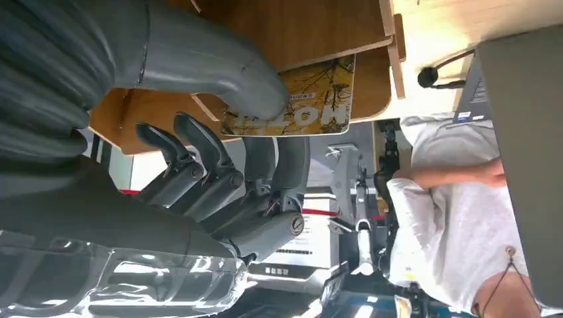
3D distance between point <439, 34> and point <550, 100>: 114 millimetres
3D distance between point <365, 32> and point <287, 50>: 34 millimetres
3D distance between point <505, 141> and point <383, 39>: 196 millimetres
closer to camera (point <287, 50> vs point <439, 34>): Point <287, 50>
